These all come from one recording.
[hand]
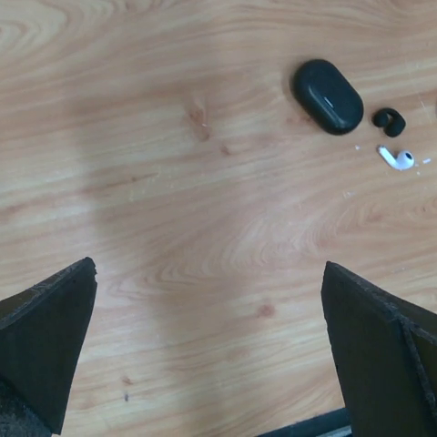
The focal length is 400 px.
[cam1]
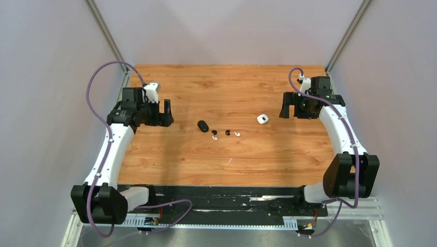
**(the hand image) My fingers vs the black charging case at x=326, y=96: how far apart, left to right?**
Right: 9.0 centimetres.

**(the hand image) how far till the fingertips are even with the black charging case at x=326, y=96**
18.7 centimetres.

